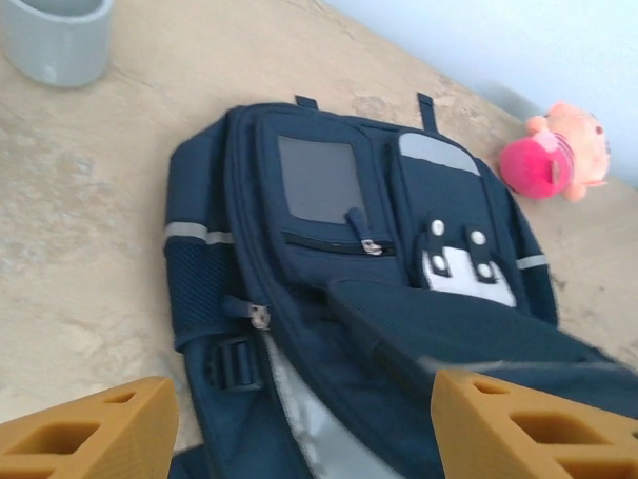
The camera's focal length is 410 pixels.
(1) Do you disagree or agree: the gripper isn't to the left of the dark buckle at (234, 372) in the wrist camera image.
(A) agree (B) disagree
Solution: (A) agree
(2) From the camera's view, which way should the gripper move to reach the dark buckle at (234, 372): left or right?
(A) right (B) left
Solution: (B) left
